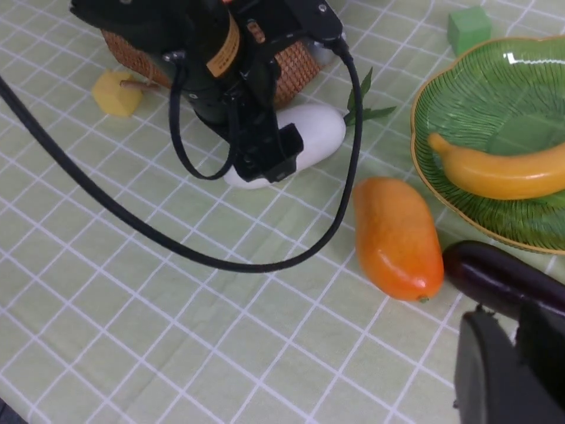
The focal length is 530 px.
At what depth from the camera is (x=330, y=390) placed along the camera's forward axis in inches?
15.97

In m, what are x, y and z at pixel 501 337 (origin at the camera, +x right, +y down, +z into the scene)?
(0.039, 0.023, 0.095)

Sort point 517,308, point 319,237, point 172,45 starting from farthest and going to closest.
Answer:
point 319,237 → point 517,308 → point 172,45

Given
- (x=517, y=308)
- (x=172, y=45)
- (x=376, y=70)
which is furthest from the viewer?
(x=376, y=70)

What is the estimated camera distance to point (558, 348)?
9.0 cm

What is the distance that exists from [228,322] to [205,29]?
24.2 cm

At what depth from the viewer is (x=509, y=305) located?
395 mm

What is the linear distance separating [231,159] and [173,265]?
14.5 cm

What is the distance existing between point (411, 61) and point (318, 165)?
0.171 meters

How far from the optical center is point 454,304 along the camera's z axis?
42.8 cm

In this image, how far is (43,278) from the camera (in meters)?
0.509

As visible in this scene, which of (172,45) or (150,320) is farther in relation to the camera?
(150,320)

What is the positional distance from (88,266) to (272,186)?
0.621 ft

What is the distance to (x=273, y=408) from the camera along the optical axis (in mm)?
406

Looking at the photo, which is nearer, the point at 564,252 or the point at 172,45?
the point at 172,45

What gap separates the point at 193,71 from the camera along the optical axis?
0.325 meters

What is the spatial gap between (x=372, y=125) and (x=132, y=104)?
0.270 meters

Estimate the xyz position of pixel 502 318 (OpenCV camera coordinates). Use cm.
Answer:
(17.1, 8.3, 41.1)

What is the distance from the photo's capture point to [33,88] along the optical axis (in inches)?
26.48

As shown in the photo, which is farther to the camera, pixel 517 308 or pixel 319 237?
pixel 319 237

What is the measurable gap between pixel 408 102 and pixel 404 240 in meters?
0.210

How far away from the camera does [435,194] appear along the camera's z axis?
44.2 centimetres

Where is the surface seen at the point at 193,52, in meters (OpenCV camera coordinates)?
(-0.052, -0.093, 0.314)
